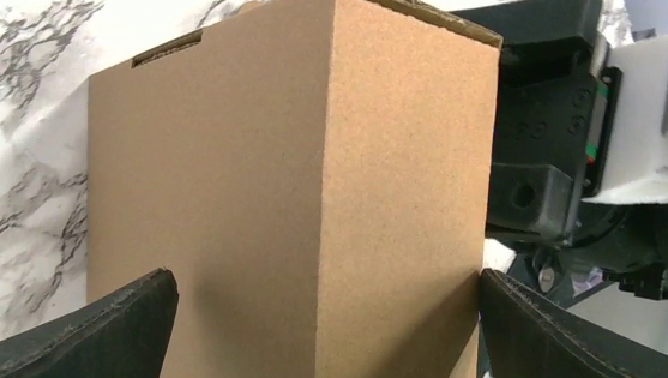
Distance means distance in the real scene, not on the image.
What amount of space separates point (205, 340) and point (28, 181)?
5.52 inches

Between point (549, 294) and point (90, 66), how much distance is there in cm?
49.4

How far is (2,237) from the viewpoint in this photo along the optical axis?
0.739 feet

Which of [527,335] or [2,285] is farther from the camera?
[2,285]

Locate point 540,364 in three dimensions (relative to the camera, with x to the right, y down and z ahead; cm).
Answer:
(4.1, 3.5, 10.0)

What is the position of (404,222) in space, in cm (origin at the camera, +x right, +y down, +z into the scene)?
(1.6, 0.8, 12.0)

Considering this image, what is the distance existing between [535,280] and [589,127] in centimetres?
39.6

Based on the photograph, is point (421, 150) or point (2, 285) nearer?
point (421, 150)

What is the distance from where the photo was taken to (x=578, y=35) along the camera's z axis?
0.571ft

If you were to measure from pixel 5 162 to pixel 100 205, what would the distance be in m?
0.044

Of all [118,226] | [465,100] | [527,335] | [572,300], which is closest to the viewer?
[527,335]

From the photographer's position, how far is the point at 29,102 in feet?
0.755

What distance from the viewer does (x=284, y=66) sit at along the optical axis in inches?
4.60

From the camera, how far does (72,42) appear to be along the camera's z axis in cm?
24.1

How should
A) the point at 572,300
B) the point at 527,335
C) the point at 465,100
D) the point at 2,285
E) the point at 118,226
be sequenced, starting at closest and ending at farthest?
the point at 527,335
the point at 465,100
the point at 118,226
the point at 2,285
the point at 572,300

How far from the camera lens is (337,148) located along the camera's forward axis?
0.351 ft

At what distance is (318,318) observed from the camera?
10.7 centimetres

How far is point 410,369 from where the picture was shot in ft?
0.405

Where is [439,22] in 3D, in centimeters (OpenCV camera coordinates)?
(2.5, -3.9, 12.4)

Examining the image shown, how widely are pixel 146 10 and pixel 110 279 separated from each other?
13.4 cm

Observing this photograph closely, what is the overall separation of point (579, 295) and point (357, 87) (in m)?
0.588

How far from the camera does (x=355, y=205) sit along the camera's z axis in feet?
0.363

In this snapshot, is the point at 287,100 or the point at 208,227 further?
the point at 208,227
